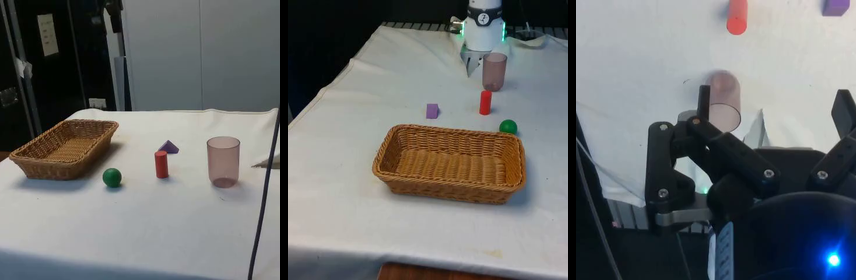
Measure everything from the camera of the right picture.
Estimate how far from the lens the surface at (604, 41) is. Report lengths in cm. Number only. 60.7
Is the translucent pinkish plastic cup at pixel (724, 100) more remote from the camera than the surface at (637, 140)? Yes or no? No.
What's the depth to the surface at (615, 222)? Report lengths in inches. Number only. 44.3
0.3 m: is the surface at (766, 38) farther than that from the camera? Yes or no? Yes.
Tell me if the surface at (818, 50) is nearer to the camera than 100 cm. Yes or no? Yes.
